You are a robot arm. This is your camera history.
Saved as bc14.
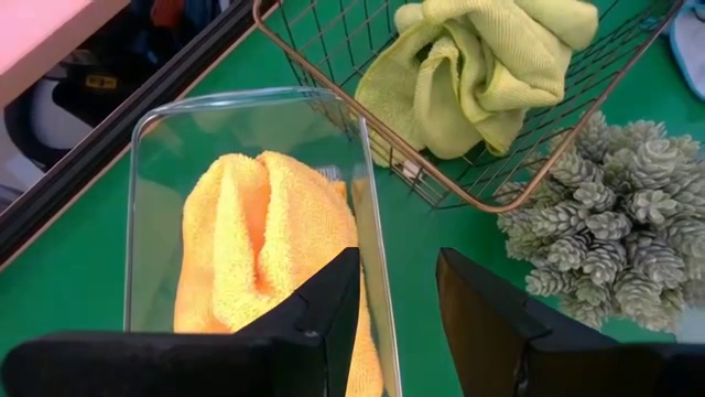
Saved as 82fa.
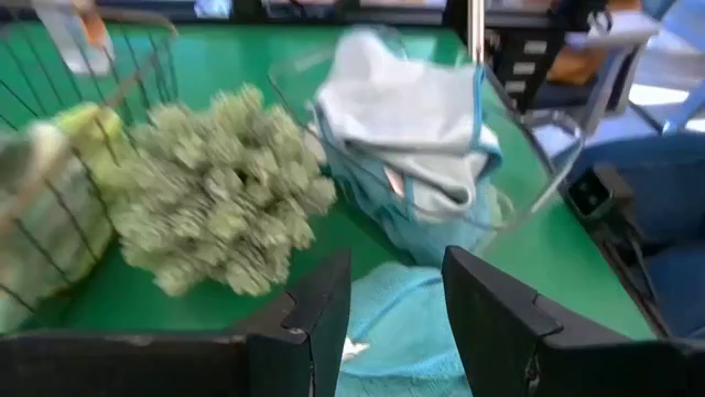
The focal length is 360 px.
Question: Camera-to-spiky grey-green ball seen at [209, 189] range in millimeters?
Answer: 206 millimetres

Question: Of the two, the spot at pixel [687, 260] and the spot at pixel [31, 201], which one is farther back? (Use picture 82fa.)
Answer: The spot at pixel [687, 260]

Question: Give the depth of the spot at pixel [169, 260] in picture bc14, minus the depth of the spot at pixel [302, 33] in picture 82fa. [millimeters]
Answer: -331 millimetres

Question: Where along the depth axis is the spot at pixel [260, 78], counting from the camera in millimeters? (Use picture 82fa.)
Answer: 504 millimetres

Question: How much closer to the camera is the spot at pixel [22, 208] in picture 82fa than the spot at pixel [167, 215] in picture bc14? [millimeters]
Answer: 78 millimetres

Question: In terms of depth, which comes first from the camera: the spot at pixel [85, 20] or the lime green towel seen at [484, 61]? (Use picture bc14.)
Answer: The lime green towel seen at [484, 61]

